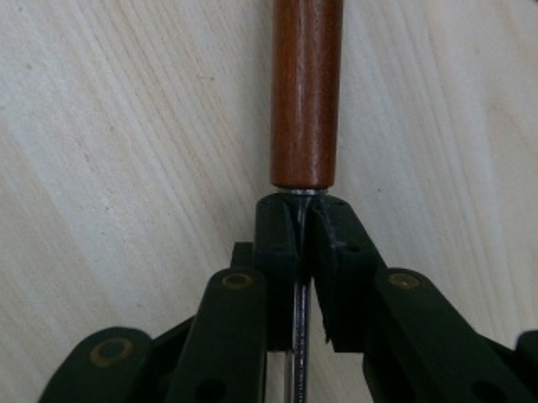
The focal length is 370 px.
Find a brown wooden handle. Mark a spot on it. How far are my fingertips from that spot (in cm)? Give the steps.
Where the fingertips would meet: at (297, 222), depth ~ 11.2 cm
Brown wooden handle: at (306, 19), depth ~ 7.7 cm
Ahead = object depth - fingertip depth = 7.7 - 11.2 = -3.5 cm
Right of the fingertips ~ -0.1 cm
Down from the fingertips ~ -4.5 cm
Total distance = sqrt(ahead**2 + right**2 + down**2) = sqrt((-3.5)**2 + (-0.1)**2 + (-4.5)**2) = 5.7 cm
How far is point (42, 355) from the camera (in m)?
0.109
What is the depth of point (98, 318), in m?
0.109
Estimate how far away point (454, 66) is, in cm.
11.1
